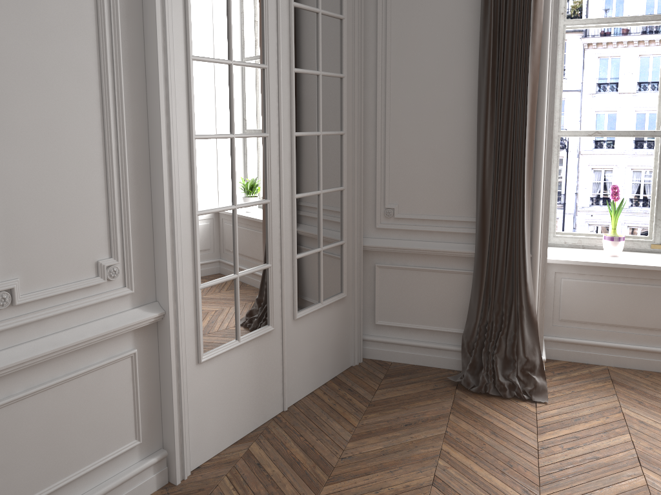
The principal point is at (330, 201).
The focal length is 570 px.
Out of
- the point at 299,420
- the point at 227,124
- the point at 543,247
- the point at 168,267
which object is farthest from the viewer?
the point at 543,247

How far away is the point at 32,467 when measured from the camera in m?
2.00

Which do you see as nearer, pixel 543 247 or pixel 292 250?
pixel 292 250

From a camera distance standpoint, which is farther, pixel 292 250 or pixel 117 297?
pixel 292 250

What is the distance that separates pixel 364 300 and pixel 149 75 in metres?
2.14

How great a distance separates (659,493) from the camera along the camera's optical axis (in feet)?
7.93

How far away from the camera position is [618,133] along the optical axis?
3.78 metres

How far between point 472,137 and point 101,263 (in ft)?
7.34

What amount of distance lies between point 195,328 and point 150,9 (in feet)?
4.45

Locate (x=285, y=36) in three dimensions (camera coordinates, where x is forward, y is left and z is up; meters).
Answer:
(2.91, 0.23, 0.84)

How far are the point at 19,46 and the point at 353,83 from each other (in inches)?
77.6

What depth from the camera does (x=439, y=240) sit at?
3586mm

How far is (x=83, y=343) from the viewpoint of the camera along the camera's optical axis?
2093 millimetres

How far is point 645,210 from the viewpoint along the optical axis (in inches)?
251

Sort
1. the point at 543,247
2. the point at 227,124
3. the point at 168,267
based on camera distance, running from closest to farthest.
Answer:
the point at 168,267, the point at 227,124, the point at 543,247

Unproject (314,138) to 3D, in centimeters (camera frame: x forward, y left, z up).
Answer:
(318, 9, 35)

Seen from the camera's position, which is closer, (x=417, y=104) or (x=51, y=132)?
(x=51, y=132)

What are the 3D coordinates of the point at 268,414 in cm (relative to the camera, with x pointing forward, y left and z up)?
(302, 33, -113)

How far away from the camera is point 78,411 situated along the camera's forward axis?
2136 mm

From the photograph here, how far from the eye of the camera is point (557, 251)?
12.7 ft

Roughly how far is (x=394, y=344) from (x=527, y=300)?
0.90 m

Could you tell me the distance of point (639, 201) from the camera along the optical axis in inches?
251

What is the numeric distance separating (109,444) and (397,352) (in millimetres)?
1980
